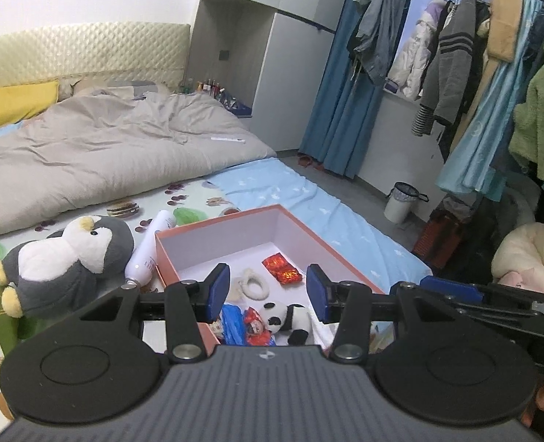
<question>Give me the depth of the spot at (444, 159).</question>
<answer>around 46.4 in</answer>
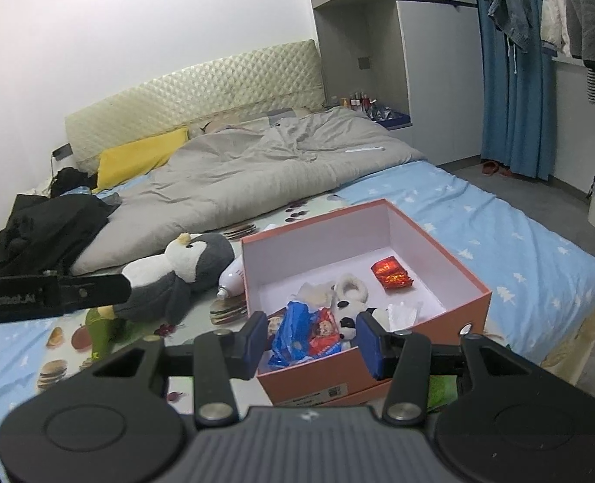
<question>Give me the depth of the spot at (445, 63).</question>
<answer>around 70.3 in</answer>
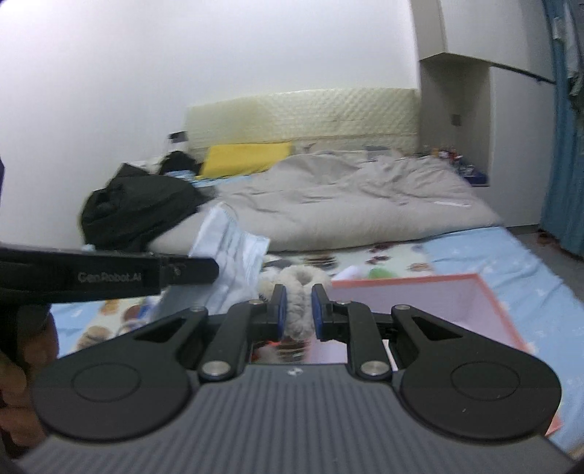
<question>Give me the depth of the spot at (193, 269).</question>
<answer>around 6.2 in</answer>
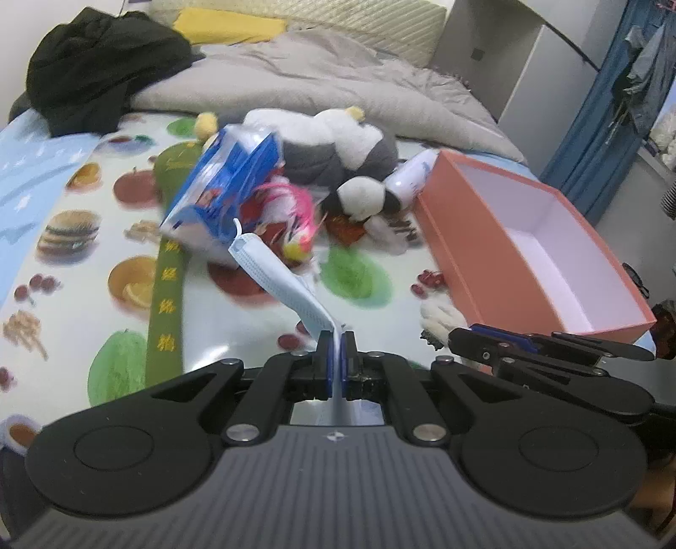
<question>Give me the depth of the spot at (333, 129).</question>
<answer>around 17.3 in</answer>
